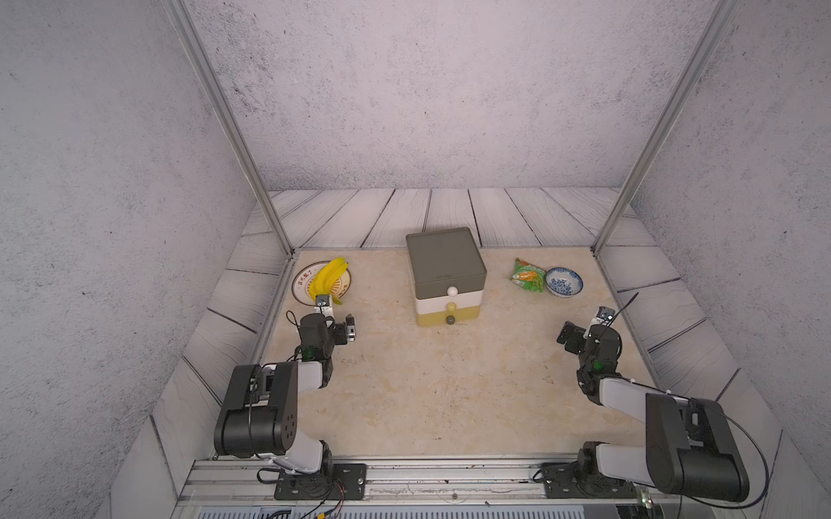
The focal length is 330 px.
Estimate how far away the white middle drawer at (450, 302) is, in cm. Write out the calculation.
True span ~ 20.1 cm
Edges: (415, 306), (484, 298)
Span in the image = sqrt((484 - 415)**2 + (306 - 298)**2) = 69 px
Depth = focal length * true span / span in the image = 330 * 20.1 / 69 = 96.1 cm
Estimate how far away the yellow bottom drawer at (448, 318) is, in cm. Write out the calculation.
True span ~ 19.5 cm
Edges: (417, 322), (480, 313)
Span in the image = sqrt((480 - 417)**2 + (322 - 313)**2) = 64 px
Depth = focal length * true span / span in the image = 330 * 19.5 / 64 = 100.5 cm
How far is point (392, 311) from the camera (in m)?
1.062
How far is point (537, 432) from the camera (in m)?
0.823
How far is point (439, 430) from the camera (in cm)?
82.6
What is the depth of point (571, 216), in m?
1.171
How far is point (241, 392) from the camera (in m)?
0.480
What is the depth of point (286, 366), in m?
0.505
